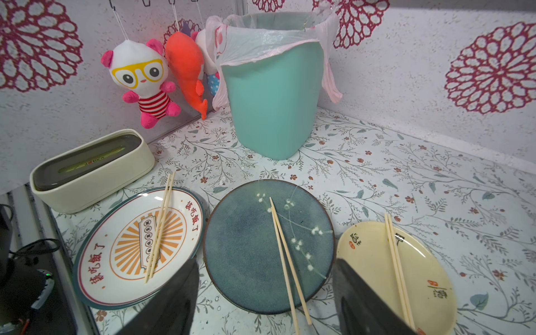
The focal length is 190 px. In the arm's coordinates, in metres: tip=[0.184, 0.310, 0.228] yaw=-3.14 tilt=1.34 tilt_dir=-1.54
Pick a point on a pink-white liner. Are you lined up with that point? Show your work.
Pink-white liner: at (261, 40)
Spot straight below the gripper: below the image
Offset right in the image ≈ -0.007 m
Offset up in the image ≈ 0.298 m
Image right, in the arm's axes = (cos(yaw), sin(yaw)) = (cos(-3.14), sin(-3.14)) = (-1.000, -0.002)
Image up, in the arm's axes = (-sin(yaw), cos(yaw)) = (0.002, -1.000)
Move = offset right * image right + offset up * image up = -0.007 * (-1.000, -0.002) + 0.298 * (0.002, -1.000) = (0.008, -0.298) m
New position = tip + move = (0.184, 0.310) + (0.008, -0.298) = (0.192, 0.012) m
Length of the move = sqrt(0.008^2 + (-0.298)^2) = 0.298 m
Lined up (within 0.02 m)? 0.298 >= 0.02, so no
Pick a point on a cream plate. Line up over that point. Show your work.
Cream plate: at (368, 261)
Spot straight below the gripper: below the image
Offset right in the image ≈ 0.143 m
Offset up in the image ≈ 0.097 m
Image right, in the arm's axes = (cos(yaw), sin(yaw)) = (cos(-3.14), sin(-3.14)) = (-1.000, -0.002)
Image up, in the arm's axes = (-sin(yaw), cos(yaw)) = (0.002, -1.000)
Move = offset right * image right + offset up * image up = 0.143 * (-1.000, -0.002) + 0.097 * (0.002, -1.000) = (-0.143, -0.097) m
New position = tip + move = (0.184, 0.310) + (-0.143, -0.097) = (0.041, 0.213) m
Length of the move = sqrt((-0.143)^2 + (-0.097)^2) = 0.173 m
Already lined up (within 0.02 m)? 0.173 >= 0.02, so no
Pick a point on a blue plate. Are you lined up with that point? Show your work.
Blue plate: at (285, 258)
Spot straight below the gripper: below the image
Offset right in the image ≈ 0.011 m
Offset up in the image ≈ 0.100 m
Image right, in the arm's axes = (cos(yaw), sin(yaw)) = (cos(-3.14), sin(-3.14)) = (-1.000, -0.002)
Image up, in the arm's axes = (-sin(yaw), cos(yaw)) = (0.002, -1.000)
Move = offset right * image right + offset up * image up = 0.011 * (-1.000, -0.002) + 0.100 * (0.002, -1.000) = (-0.011, -0.100) m
New position = tip + move = (0.184, 0.310) + (-0.011, -0.100) = (0.173, 0.210) m
Length of the move = sqrt((-0.011)^2 + (-0.100)^2) = 0.101 m
Lined up (within 0.02 m)? 0.101 >= 0.02, so no
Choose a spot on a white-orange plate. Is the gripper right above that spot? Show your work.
White-orange plate: at (179, 229)
Spot straight below the gripper: below the image
Offset right in the image ≈ -0.182 m
Offset up in the image ≈ 0.150 m
Image right, in the arm's axes = (cos(yaw), sin(yaw)) = (cos(-3.14), sin(-3.14)) = (-1.000, -0.002)
Image up, in the arm's axes = (-sin(yaw), cos(yaw)) = (0.002, -1.000)
Move = offset right * image right + offset up * image up = -0.182 * (-1.000, -0.002) + 0.150 * (0.002, -1.000) = (0.182, -0.150) m
New position = tip + move = (0.184, 0.310) + (0.182, -0.150) = (0.366, 0.160) m
Length of the move = sqrt(0.182^2 + (-0.150)^2) = 0.236 m
Lined up (within 0.02 m)? 0.236 >= 0.02, so no
